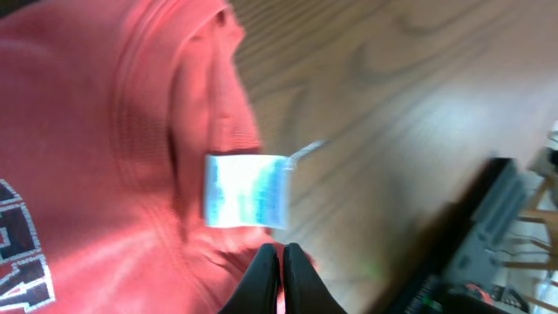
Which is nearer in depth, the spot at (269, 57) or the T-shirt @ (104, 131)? the T-shirt @ (104, 131)
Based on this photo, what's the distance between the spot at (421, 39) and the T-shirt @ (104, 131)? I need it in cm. approx. 28.6 cm
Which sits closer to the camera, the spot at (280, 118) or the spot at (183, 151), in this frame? the spot at (183, 151)
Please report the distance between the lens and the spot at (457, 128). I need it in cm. approx. 30.5 cm
